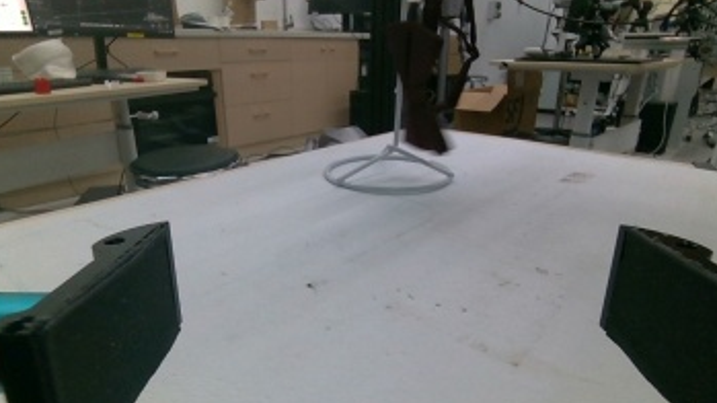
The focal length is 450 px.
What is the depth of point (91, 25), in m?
1.65
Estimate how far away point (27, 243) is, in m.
0.32
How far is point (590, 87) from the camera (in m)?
1.93
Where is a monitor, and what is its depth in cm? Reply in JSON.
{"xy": [87, 3], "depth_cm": 162.3}
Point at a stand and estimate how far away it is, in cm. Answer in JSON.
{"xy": [391, 153], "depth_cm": 54.2}
